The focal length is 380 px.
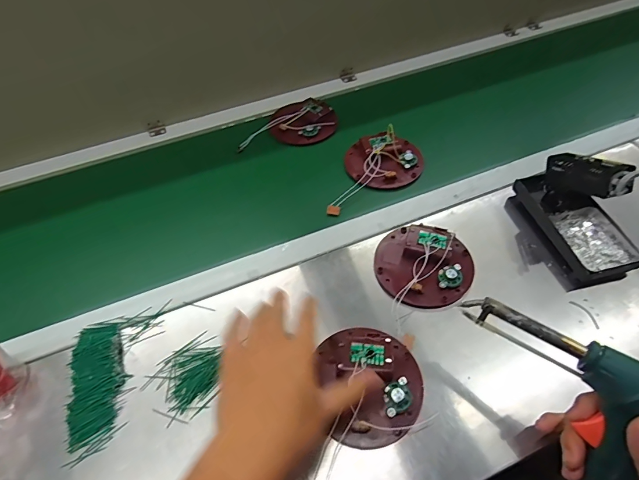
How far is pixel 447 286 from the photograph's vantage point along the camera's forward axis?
1.500 ft

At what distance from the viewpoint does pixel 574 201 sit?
1.665 feet

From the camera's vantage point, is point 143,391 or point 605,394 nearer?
point 605,394

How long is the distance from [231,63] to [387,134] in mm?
825

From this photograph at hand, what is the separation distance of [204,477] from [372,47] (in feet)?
3.623

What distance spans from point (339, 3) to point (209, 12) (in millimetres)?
425

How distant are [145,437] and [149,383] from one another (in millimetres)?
57

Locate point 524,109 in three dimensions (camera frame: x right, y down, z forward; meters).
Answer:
(0.778, -0.491, 1.470)

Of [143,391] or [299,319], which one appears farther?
[143,391]

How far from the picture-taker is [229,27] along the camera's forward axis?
3.978 ft

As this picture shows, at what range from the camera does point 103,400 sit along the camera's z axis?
0.403m

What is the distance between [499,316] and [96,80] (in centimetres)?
133.7

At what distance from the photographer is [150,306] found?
0.474m

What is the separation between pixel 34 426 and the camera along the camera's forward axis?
410 millimetres

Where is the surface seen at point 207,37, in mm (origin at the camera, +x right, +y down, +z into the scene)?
(-358, -640, 1235)

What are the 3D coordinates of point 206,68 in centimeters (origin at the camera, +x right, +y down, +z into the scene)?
(-37.4, -55.9, 127.4)

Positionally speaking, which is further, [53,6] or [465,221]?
[53,6]

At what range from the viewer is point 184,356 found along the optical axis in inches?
17.00

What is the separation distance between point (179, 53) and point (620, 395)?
1.375 metres

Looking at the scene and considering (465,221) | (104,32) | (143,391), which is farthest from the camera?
(104,32)

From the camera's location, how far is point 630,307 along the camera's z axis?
436mm

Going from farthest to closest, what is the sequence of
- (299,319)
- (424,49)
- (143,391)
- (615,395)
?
1. (424,49)
2. (143,391)
3. (299,319)
4. (615,395)

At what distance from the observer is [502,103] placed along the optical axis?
4.936 feet
